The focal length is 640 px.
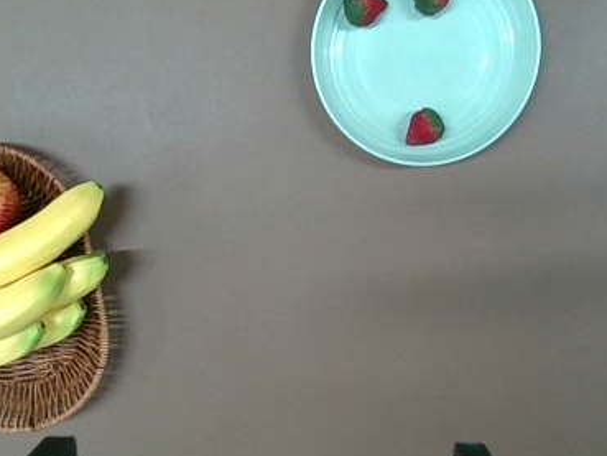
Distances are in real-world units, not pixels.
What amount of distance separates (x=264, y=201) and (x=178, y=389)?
0.21 metres

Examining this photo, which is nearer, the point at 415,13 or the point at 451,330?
the point at 415,13

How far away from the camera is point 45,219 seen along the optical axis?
0.54 meters

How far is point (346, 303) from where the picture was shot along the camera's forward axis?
611 mm

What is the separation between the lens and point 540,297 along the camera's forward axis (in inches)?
23.73

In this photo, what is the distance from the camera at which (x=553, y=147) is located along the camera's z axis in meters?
0.58

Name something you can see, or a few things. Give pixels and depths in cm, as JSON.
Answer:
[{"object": "berries", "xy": [364, 9], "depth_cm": 54.4}, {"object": "plate", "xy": [476, 65], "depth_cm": 57.4}]

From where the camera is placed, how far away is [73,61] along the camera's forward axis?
0.59m

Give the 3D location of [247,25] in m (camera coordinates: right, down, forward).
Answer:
(-0.051, -0.184, 0.581)

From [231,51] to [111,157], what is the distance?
0.15 metres

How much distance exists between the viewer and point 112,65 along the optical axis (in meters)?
0.59

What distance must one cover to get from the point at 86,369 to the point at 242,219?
208 mm

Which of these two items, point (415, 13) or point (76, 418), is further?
point (76, 418)

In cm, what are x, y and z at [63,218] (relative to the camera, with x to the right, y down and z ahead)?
(-20.5, -0.8, 54.4)

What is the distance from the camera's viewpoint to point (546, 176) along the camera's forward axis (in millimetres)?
588

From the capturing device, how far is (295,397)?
2.054ft

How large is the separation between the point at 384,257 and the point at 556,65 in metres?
0.23
